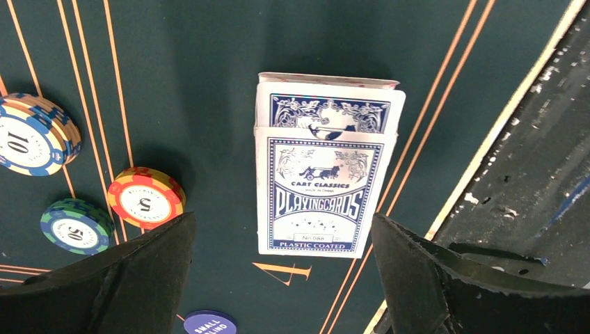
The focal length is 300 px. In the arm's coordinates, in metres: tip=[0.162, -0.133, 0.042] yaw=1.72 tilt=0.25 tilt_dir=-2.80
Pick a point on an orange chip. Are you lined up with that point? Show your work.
Orange chip: pixel (145, 198)
Spot straight below the gripper: (285, 199)
Gap right in the picture: about -0.075 m
Gap up in the picture: about -0.001 m
Picture right, in the arm's axes = (cos(yaw), sin(yaw)) = (cos(1.72), sin(1.72)) = (-0.149, 0.989)
Picture up, in the arm's axes = (-sin(yaw), cos(yaw)) = (-0.989, -0.149)
Move = gap right * picture right + gap up * picture up = -0.075 * (-0.149, 0.989) + (-0.001) * (-0.989, -0.149) = (0.012, -0.074) m
Goal = tip + move = (0.162, -0.133) + (0.012, -0.074) = (0.174, -0.207) m
Length of the move = sqrt(0.012^2 + (-0.074)^2) = 0.075 m
Lined up (within 0.02 m)? 0.075 >= 0.02, so no
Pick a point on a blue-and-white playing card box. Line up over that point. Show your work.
Blue-and-white playing card box: pixel (316, 191)
Spot straight below the gripper: (285, 199)
Gap right in the picture: about 0.017 m
Gap up in the picture: about 0.006 m
Picture right, in the arm's axes = (cos(yaw), sin(yaw)) = (cos(1.72), sin(1.72)) = (-0.149, 0.989)
Picture up, in the arm's axes = (-sin(yaw), cos(yaw)) = (-0.989, -0.149)
Move = gap right * picture right + gap up * picture up = 0.017 * (-0.149, 0.989) + 0.006 * (-0.989, -0.149) = (-0.008, 0.016) m
Goal = tip + move = (0.162, -0.133) + (-0.008, 0.016) = (0.154, -0.117) m
Length of the move = sqrt((-0.008)^2 + 0.016^2) = 0.018 m
Lined up to begin with (within 0.02 m)? 0.018 < 0.02, so yes
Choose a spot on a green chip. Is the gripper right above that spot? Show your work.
Green chip: pixel (75, 226)
Spot straight below the gripper: (285, 199)
Gap right in the picture: about -0.131 m
Gap up in the picture: about -0.030 m
Picture right, in the arm's axes = (cos(yaw), sin(yaw)) = (cos(1.72), sin(1.72)) = (-0.149, 0.989)
Picture up, in the arm's axes = (-sin(yaw), cos(yaw)) = (-0.989, -0.149)
Move = gap right * picture right + gap up * picture up = -0.131 * (-0.149, 0.989) + (-0.030) * (-0.989, -0.149) = (0.049, -0.125) m
Goal = tip + move = (0.162, -0.133) + (0.049, -0.125) = (0.211, -0.258) m
Length of the move = sqrt(0.049^2 + (-0.125)^2) = 0.134 m
Lined up (within 0.02 m)? 0.134 >= 0.02, so no
